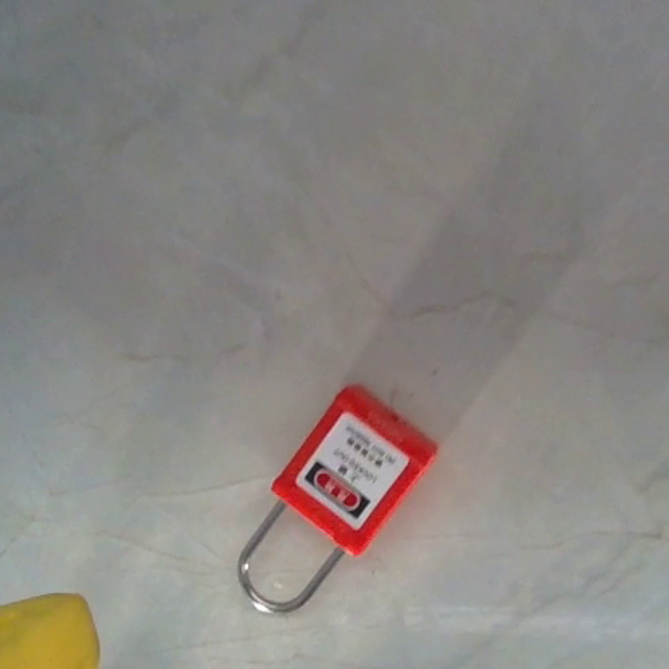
The red padlock has a width of 0.038 m.
Looking through the camera, the red padlock is about 0.211 m away.
